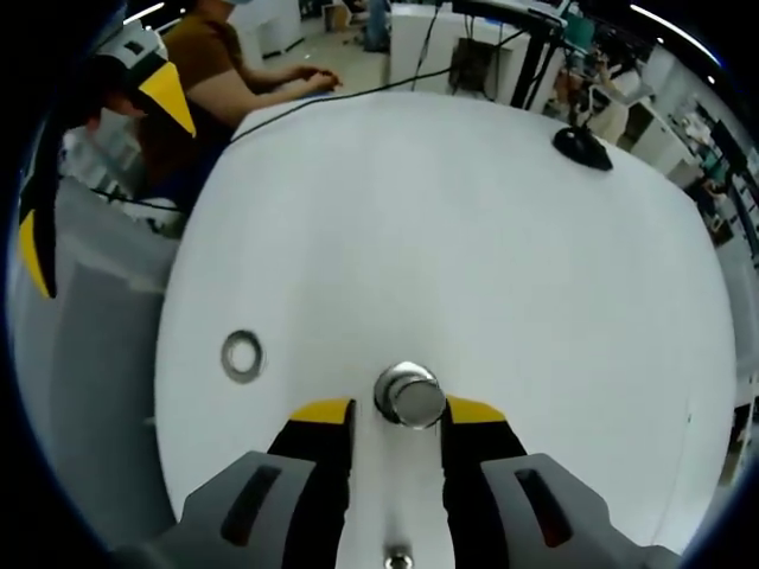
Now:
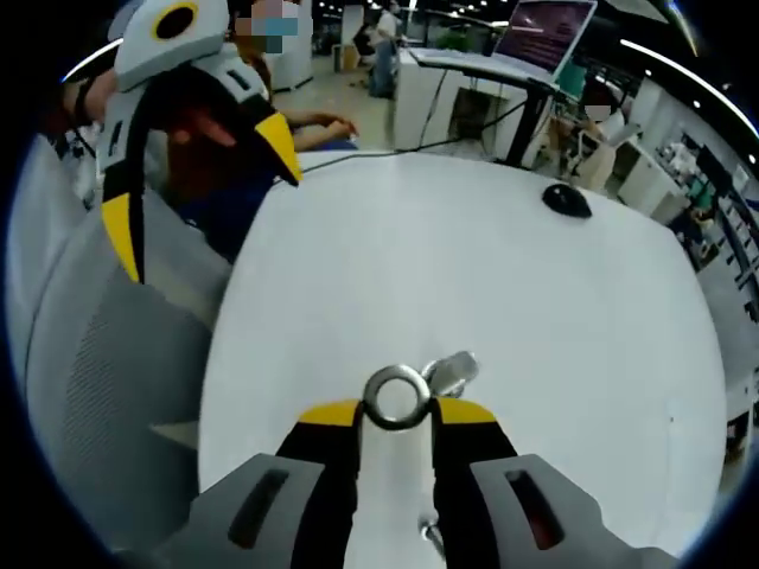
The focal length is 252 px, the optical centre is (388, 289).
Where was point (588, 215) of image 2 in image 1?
[608, 167]
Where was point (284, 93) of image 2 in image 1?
[274, 57]
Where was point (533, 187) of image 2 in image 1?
[544, 131]
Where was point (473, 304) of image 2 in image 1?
[463, 280]
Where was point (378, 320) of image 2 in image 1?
[329, 308]
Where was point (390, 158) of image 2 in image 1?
[368, 97]
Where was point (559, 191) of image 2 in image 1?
[573, 135]
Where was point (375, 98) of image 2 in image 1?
[369, 53]
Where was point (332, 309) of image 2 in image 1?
[273, 295]
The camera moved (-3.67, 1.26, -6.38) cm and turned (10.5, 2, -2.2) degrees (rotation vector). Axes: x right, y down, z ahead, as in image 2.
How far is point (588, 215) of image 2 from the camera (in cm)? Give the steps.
In image 1: (608, 167)
Lens distortion: too large to triangulate
Depth ≈ 31.9 cm
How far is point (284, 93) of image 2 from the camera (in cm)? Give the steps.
In image 1: (274, 57)
Lens distortion: too large to triangulate
Depth ≈ 321.1 cm
